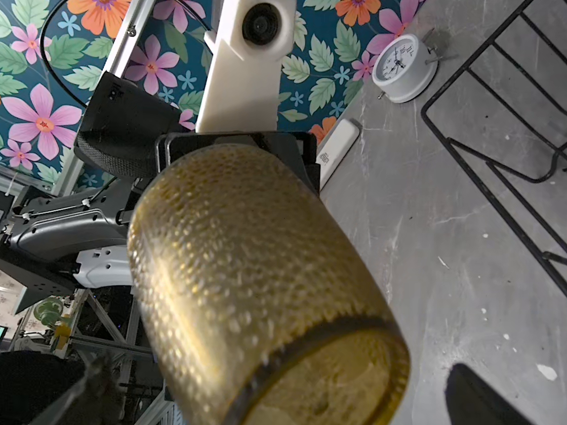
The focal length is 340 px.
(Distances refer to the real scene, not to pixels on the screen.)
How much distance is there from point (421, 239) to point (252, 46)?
0.326 metres

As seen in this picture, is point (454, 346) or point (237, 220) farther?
point (454, 346)

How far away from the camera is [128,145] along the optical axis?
0.236 meters

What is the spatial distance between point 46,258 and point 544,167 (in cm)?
53.3

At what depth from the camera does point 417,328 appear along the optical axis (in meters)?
0.388

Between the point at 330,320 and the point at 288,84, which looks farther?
the point at 288,84

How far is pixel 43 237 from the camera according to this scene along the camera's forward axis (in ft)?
1.190

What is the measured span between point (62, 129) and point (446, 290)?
705mm

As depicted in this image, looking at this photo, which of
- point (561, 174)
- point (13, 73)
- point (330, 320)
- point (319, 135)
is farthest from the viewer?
point (319, 135)

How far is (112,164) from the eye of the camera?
0.241 m

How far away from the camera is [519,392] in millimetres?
296

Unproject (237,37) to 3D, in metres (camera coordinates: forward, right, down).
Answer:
(0.163, -0.023, -0.082)

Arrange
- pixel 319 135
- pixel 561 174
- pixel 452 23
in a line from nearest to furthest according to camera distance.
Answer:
1. pixel 561 174
2. pixel 452 23
3. pixel 319 135

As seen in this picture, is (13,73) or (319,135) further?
(319,135)

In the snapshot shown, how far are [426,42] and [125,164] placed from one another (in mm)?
487

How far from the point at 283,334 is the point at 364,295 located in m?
0.021

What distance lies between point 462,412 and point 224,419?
2.60 inches

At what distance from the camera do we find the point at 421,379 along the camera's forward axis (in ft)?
1.200

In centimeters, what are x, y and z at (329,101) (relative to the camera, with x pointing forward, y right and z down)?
(71.7, 9.9, -22.4)

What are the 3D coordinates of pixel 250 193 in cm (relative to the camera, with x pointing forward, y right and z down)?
(9.4, -0.9, -0.5)

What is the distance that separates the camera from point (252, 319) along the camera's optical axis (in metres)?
0.071

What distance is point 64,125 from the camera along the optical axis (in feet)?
2.114

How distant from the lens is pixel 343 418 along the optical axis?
0.274 ft
